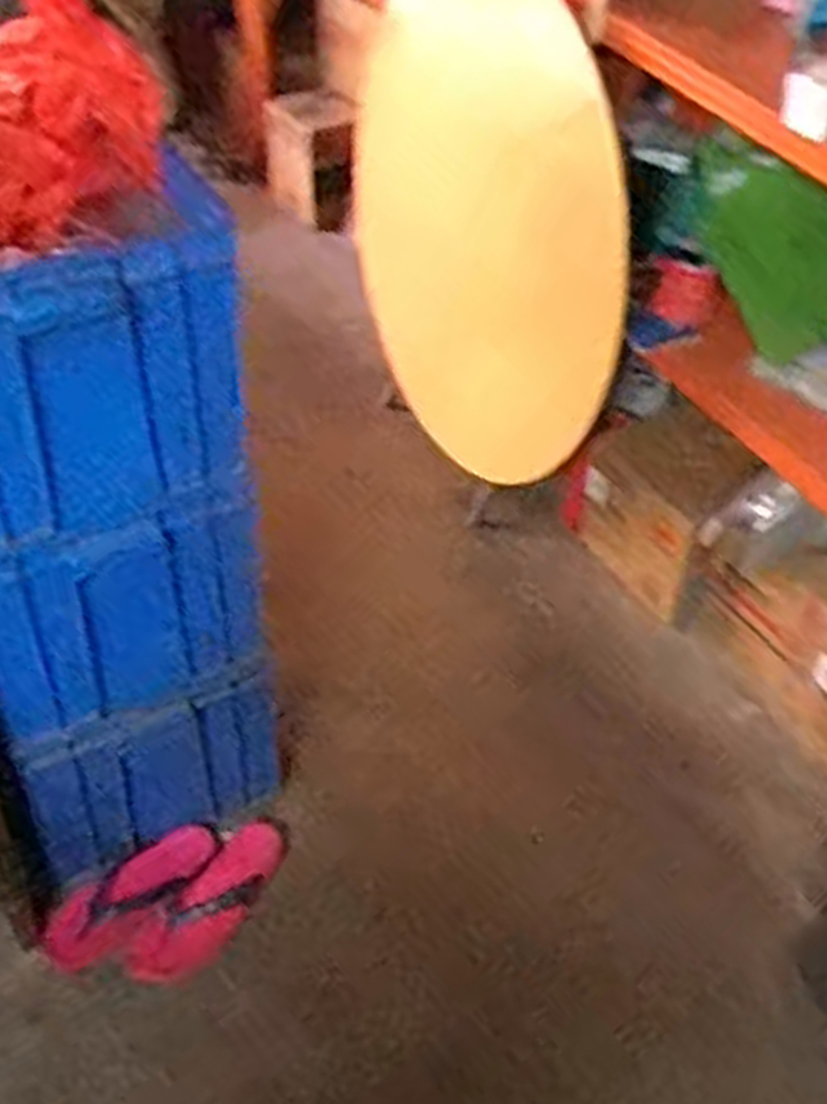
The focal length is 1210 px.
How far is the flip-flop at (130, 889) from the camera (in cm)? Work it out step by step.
Edges: (44, 954), (219, 837)
Actual span ≈ 29.2 cm
Span in pixels = √((219 - 44)² + (954 - 837)²) = 211 px
Distance from the camera = focal length · actual span / span in pixels = 1210 · 29.2 / 211 = 167.5 cm
